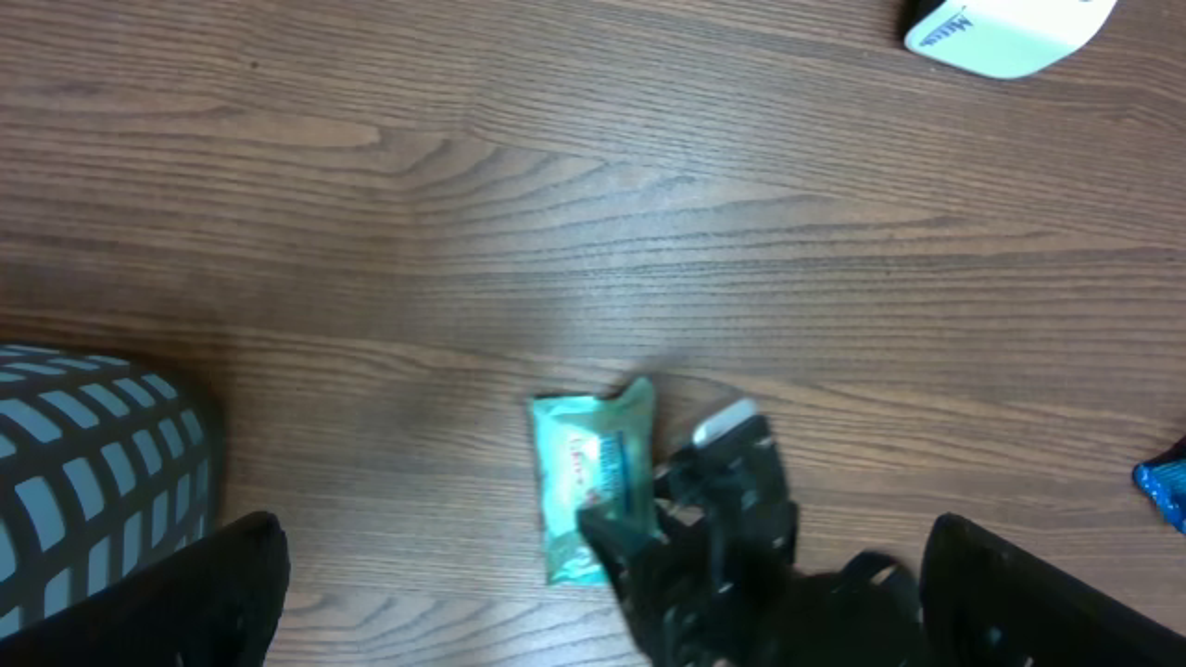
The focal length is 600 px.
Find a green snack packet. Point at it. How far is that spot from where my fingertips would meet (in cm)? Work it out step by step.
Where the fingertips would meet: pixel (590, 548), depth ≈ 9.5 cm
Green snack packet: pixel (590, 428), depth ≈ 35.5 cm
Ahead = object depth − fingertip depth = 35.5 − 9.5 = 26.0 cm
Right of the fingertips ≈ -0.3 cm
Down from the fingertips ≈ 2.1 cm
Total distance = √(ahead² + right² + down²) = √(26.0² + (-0.3)² + 2.1²) = 26.1 cm
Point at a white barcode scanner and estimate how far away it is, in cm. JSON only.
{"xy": [1003, 37], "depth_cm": 34.0}
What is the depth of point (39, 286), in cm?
32.9
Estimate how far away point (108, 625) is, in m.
0.065
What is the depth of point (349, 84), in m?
0.337
